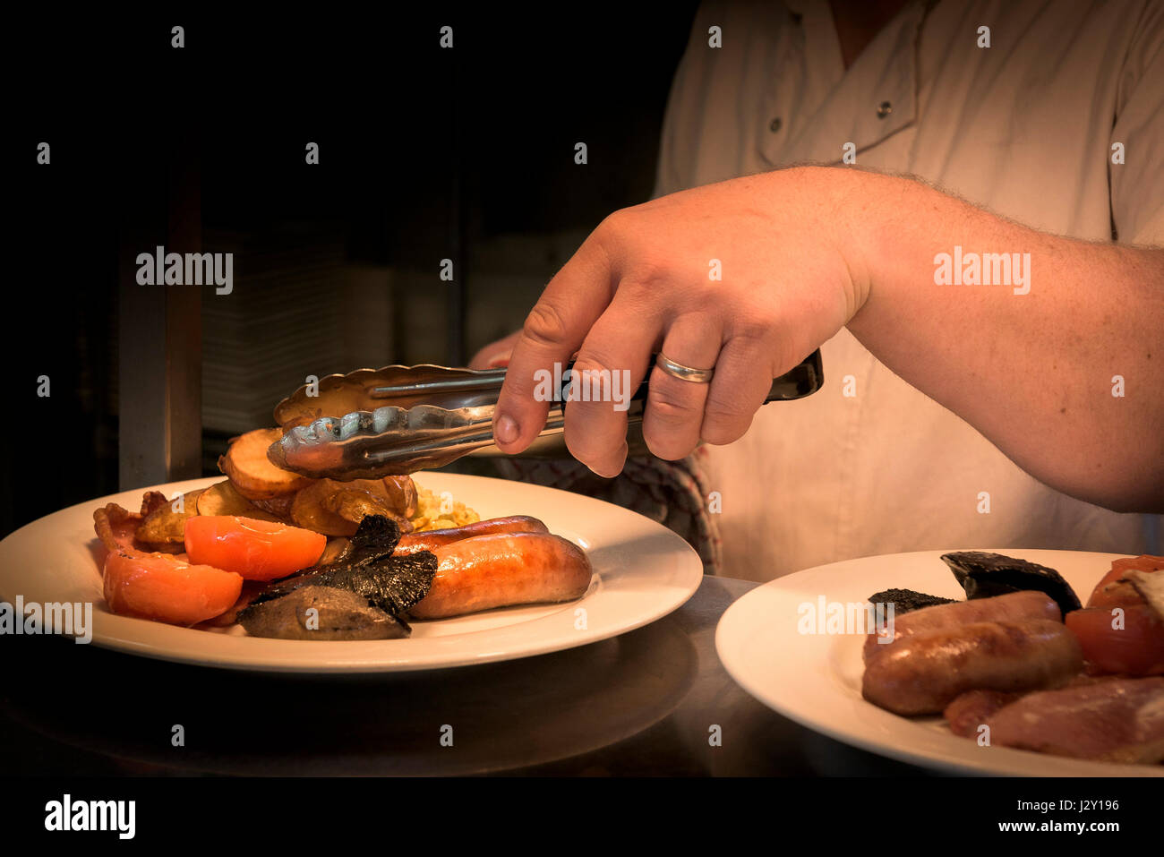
What distance separates the potato wedge at (259,467) from the grilled sausage at (971,664), in centimeters? Tell me briefly. Estimated: 33.1 cm.
Which one is more in the foreground, the grilled sausage at (971,664) or the metal tongs at (434,421)? Tell me briefly. That's the grilled sausage.
Find the distance between the potato wedge at (259,467) and the camera. I need it in centimeters. Tell me briefly. The camera is 69.8 cm from the potato wedge at (259,467).
How much is the distance from the metal tongs at (434,421) to the point at (969,667), in centimeters? Tell me briefly. Approximately 24.9 cm.
